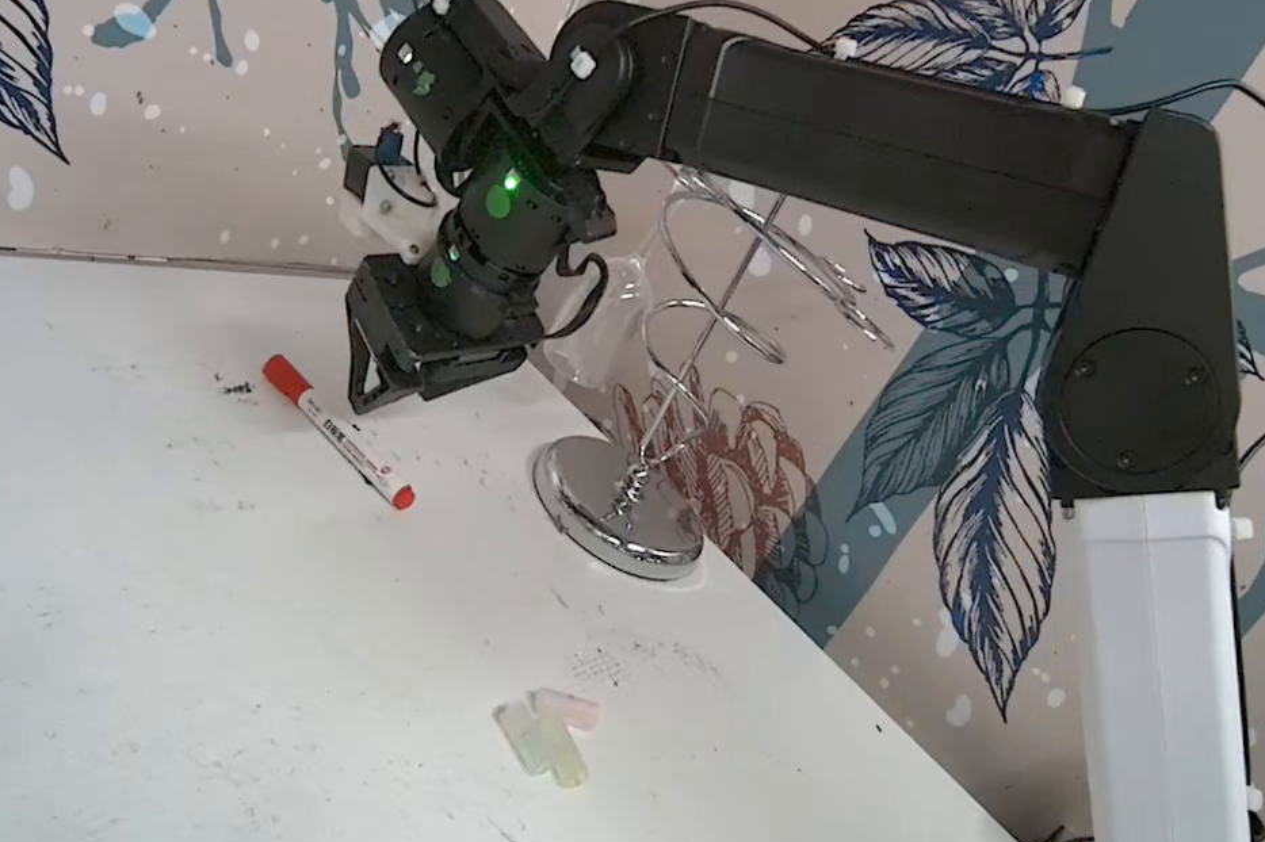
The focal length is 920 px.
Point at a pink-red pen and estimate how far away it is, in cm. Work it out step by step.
Location: (285, 377)
Edges: (268, 360), (410, 506)
Size in the image = sqrt((410 - 268)^2 + (506 - 360)^2) = 204 px
True size ≈ 14.5 cm
Depth = focal length * true size / size in the image = 920 * 14.5 / 204 = 65.4 cm
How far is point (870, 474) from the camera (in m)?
0.775
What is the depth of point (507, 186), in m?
0.442
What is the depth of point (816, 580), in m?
0.816
